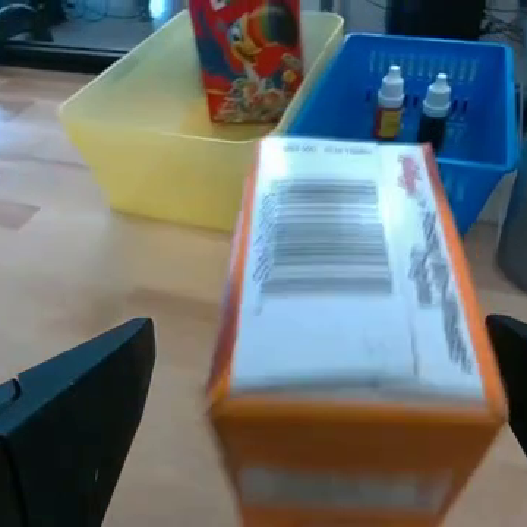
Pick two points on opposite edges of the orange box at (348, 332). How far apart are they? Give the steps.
True size ≈ 4.0 cm
Edge pixels: (221, 332), (485, 332)
Size in pixels = 485 - 221 = 264 px
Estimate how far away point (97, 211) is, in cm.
30.3
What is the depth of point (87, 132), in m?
0.253
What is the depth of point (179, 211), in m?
0.280
